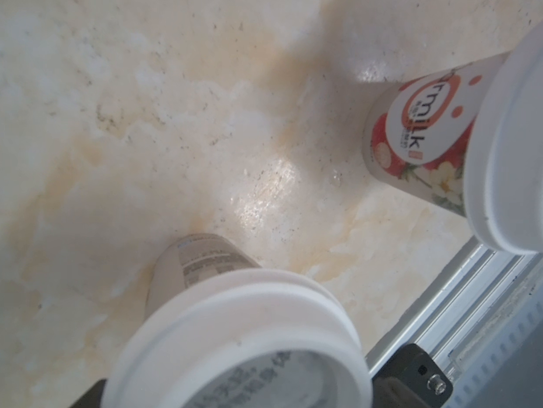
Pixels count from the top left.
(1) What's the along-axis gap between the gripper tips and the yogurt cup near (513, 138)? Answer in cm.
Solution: 1.9 cm
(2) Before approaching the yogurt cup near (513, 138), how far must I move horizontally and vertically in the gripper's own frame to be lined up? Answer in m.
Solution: right 0.075 m, up 0.070 m
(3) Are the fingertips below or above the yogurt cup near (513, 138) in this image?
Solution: below
